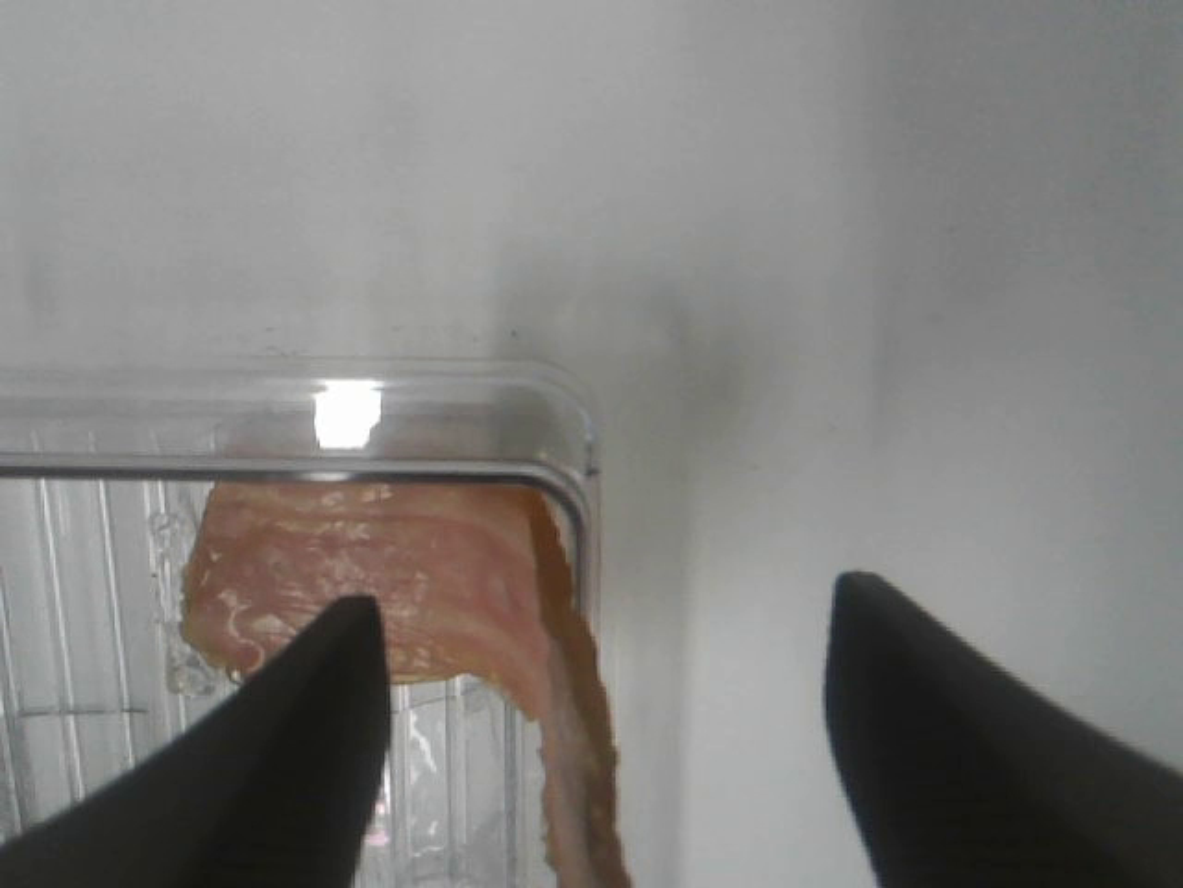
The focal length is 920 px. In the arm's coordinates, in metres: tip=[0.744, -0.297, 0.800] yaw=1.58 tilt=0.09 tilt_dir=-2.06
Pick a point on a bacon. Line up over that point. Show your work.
Bacon: pixel (463, 563)
Going straight down, the gripper lands at: (593, 652)
Gap right in the image ≈ -0.025 m
Gap up in the image ≈ -0.009 m (measured parallel to the ground, though from here the point appears above the landing spot)
Image right, in the arm's axes = (cos(yaw), sin(yaw)) = (cos(1.58), sin(1.58)) = (-0.009, 1.000)
Image up, in the arm's axes = (-sin(yaw), cos(yaw)) = (-1.000, -0.009)
Move = gap right * image right + gap up * image up = -0.025 * (-0.009, 1.000) + (-0.009) * (-1.000, -0.009) = (0.009, -0.025) m
New position = tip + move = (0.744, -0.297) + (0.009, -0.025) = (0.753, -0.322) m
Length of the move = sqrt(0.009^2 + (-0.025)^2) = 0.027 m
Lined up to begin with (within 0.02 m)? 0.027 >= 0.02, so no
